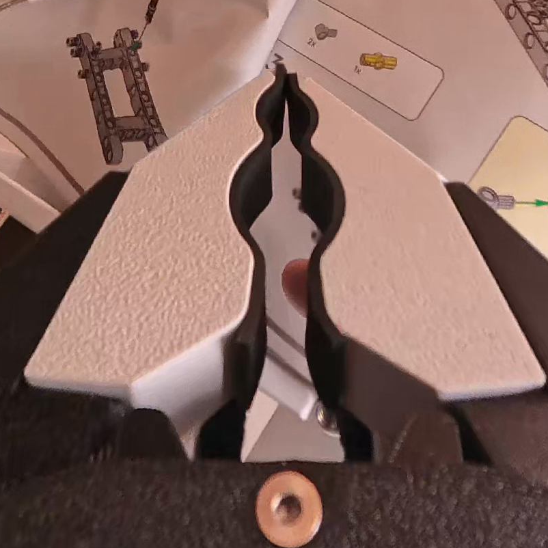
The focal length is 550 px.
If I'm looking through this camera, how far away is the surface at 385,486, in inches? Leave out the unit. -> 2.3
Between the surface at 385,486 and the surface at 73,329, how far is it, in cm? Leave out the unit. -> 4.1
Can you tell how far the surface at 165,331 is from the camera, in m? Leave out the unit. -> 0.074
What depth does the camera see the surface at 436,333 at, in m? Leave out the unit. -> 0.073
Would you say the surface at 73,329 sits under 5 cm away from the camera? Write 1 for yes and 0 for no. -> 0
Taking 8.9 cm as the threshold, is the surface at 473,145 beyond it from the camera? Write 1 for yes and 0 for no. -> 1
